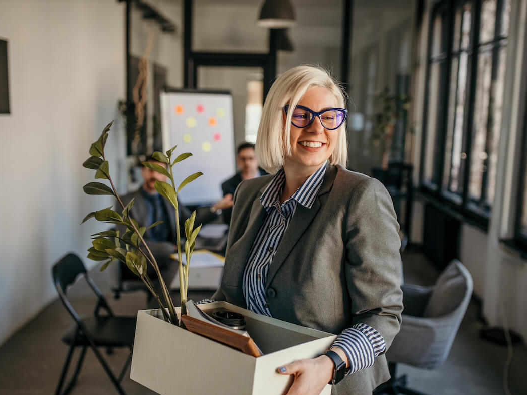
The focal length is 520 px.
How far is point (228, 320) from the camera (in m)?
1.276
